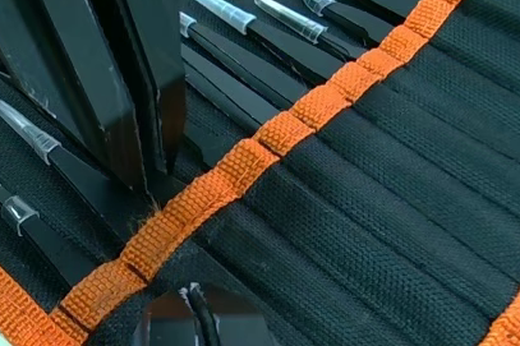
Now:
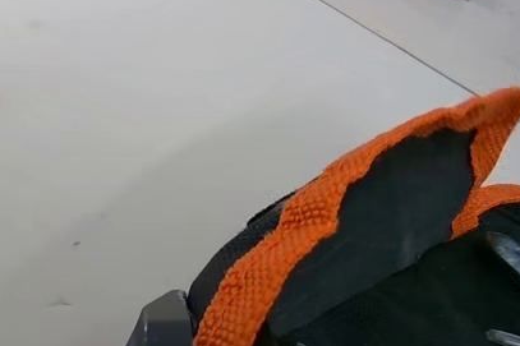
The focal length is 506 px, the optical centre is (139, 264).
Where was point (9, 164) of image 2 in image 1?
out of view
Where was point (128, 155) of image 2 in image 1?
out of view
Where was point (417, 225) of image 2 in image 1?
out of view
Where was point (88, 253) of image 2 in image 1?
out of view
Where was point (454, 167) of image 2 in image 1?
out of view
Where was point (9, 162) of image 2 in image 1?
out of view
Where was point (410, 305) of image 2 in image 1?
out of view
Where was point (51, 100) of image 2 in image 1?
out of view
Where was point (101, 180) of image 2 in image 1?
out of view
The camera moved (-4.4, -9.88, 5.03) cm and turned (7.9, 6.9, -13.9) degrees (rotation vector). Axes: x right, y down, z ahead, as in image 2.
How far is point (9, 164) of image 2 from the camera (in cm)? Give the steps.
Match in image 1: out of view, so can't triangulate
Depth by eye ≈ 14.5 cm
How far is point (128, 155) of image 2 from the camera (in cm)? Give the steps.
Match in image 1: out of view, so can't triangulate
Depth by eye ≈ 15.9 cm
